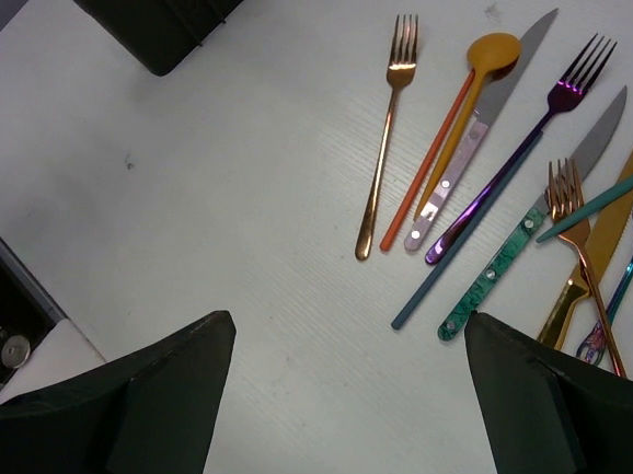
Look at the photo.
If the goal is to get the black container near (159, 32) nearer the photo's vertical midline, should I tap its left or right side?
left
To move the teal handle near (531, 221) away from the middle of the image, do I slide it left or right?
right
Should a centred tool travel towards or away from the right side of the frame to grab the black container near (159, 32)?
away from
